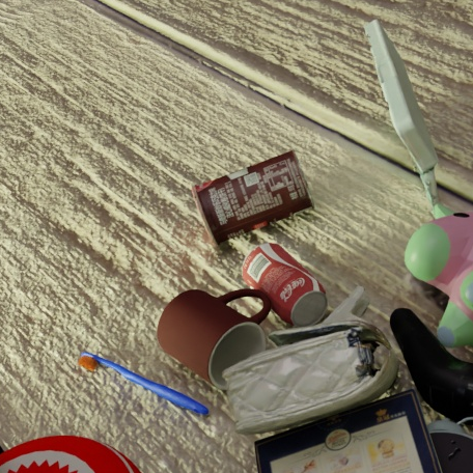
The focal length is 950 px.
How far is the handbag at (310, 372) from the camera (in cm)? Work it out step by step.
Edge pixels: (228, 405), (392, 349)
Actual size across the line of sight ≈ 14.6 cm
Size in pixels = sqrt((392 - 228)^2 + (405 - 349)^2) = 173 px
Depth = focal length * actual size / size in pixels = 950 * 14.6 / 173 = 80.2 cm
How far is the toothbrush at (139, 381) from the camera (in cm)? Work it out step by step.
Edge pixels: (79, 357), (209, 410)
Actual size across the line of sight ≈ 14.1 cm
Size in pixels = sqrt((209 - 79)^2 + (410 - 357)^2) = 140 px
Depth = focal length * actual size / size in pixels = 950 * 14.1 / 140 = 95.7 cm
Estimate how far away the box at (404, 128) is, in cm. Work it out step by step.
Edge pixels: (371, 20), (443, 217)
Actual size across the line of sight ≈ 22.3 cm
Size in pixels = sqrt((443 - 371)^2 + (217 - 20)^2) = 210 px
Depth = focal length * actual size / size in pixels = 950 * 22.3 / 210 = 100.9 cm
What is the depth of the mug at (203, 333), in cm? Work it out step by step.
Edge pixels: (156, 336), (263, 336)
Actual size across the line of sight ≈ 10.6 cm
Size in pixels = 263 - 156 = 107 px
Depth = focal length * actual size / size in pixels = 950 * 10.6 / 107 = 94.1 cm
